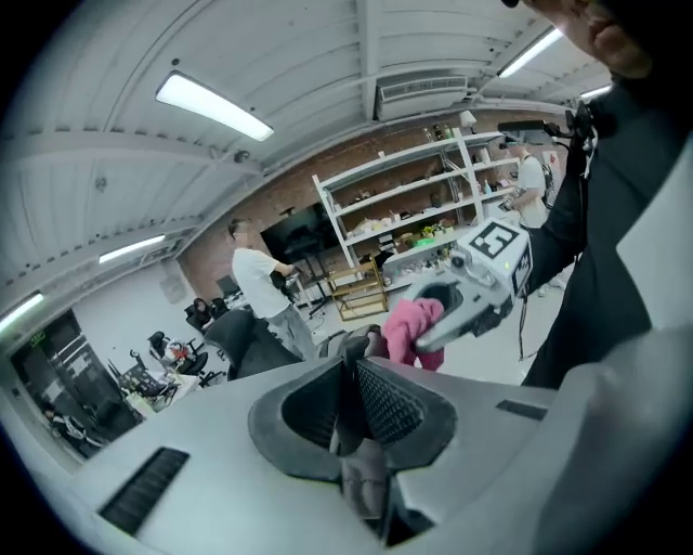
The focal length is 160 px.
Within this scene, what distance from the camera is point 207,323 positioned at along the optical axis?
238.9cm

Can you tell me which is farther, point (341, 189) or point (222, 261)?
point (222, 261)

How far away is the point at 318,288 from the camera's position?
3233mm

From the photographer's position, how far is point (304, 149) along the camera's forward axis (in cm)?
224.1

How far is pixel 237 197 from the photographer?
8.661ft

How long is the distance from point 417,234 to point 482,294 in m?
2.69

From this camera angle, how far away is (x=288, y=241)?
100.00 inches

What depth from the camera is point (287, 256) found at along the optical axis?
2659 millimetres

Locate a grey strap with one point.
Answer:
[364,472]

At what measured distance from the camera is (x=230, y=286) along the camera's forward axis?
3.00m

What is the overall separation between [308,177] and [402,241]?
1.92 meters

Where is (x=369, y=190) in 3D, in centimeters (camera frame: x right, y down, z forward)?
(36.3, -143.2, 250.4)

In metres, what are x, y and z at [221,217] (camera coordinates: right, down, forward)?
(-2.704, -1.279, 2.886)

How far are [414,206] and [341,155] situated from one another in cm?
148.2

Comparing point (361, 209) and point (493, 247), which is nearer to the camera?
point (493, 247)

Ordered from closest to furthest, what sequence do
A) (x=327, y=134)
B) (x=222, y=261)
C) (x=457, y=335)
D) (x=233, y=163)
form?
1. (x=457, y=335)
2. (x=233, y=163)
3. (x=327, y=134)
4. (x=222, y=261)

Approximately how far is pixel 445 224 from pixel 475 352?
6.274 ft

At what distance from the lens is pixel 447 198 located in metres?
2.42
